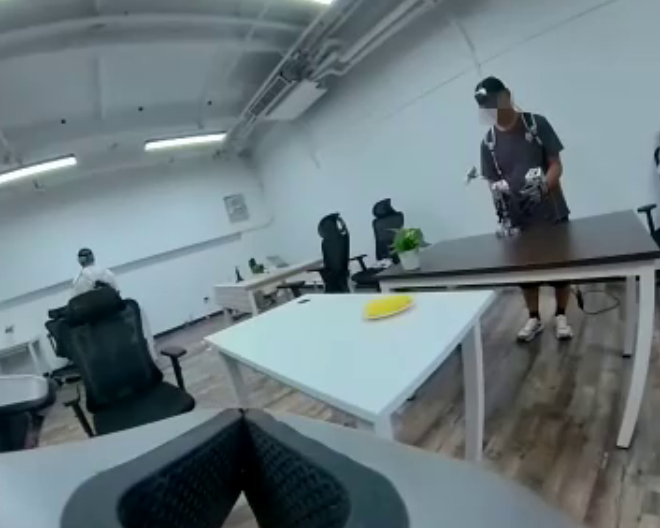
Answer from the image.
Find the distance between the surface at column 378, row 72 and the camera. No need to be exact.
About 3.2 m
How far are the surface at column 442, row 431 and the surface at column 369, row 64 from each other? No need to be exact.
About 3.8 m
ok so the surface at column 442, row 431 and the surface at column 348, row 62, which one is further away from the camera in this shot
The surface at column 348, row 62
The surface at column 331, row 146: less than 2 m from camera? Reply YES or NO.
NO
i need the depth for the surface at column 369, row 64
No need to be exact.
About 3.2 m
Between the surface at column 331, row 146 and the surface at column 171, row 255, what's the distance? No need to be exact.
About 3.3 m
